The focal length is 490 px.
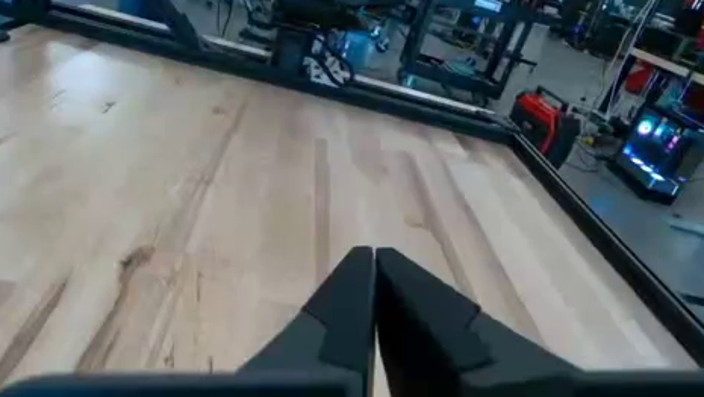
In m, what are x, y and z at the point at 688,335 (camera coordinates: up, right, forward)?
(-0.118, 0.289, 0.434)

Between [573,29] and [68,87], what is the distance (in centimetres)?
419.7

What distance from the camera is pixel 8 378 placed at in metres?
0.225

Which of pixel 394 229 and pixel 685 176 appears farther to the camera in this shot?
pixel 685 176

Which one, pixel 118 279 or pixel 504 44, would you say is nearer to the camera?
pixel 118 279

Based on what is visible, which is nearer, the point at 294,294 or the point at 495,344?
the point at 495,344

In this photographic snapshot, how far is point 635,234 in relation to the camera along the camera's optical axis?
293.8cm

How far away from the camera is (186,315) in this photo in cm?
29.1

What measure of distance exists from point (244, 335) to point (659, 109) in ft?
12.996

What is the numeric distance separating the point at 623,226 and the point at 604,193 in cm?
46.3

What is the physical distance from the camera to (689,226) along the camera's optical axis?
3.247m

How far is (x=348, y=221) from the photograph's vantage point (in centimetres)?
44.2

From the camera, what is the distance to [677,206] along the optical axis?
3.558 m

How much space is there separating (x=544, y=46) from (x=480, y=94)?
1098 mm

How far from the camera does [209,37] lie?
72.3cm

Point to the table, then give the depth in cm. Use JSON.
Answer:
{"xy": [370, 208], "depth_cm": 47.6}

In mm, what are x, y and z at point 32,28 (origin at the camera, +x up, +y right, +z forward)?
(227, -427, 626)

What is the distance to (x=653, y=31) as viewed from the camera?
3707 mm
